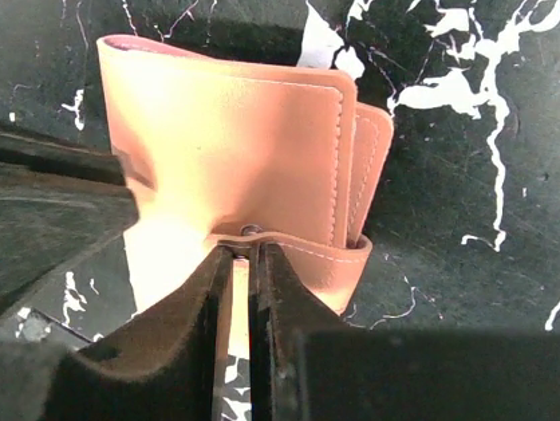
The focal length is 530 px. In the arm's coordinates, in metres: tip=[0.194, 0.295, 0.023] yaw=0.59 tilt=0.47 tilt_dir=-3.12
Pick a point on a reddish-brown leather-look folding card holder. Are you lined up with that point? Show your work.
Reddish-brown leather-look folding card holder: at (233, 150)
Where the gripper would land: (244, 249)
Gap right in the image ≈ -0.004 m
Gap up in the image ≈ 0.029 m
Image right, in the arm's axes = (cos(yaw), sin(yaw)) = (cos(0.59), sin(0.59)) = (0.831, 0.556)
Image up, in the arm's axes = (-sin(yaw), cos(yaw)) = (-0.556, 0.831)
Move = gap right · image right + gap up · image up = -0.004 · (0.831, 0.556) + 0.029 · (-0.556, 0.831) = (-0.019, 0.022) m
New position = tip + move = (0.194, 0.295) + (-0.019, 0.022) = (0.175, 0.317) m
Length of the move = √((-0.019)² + 0.022²) = 0.029 m
Lined up (within 0.02 m)? 0.029 ≥ 0.02, so no
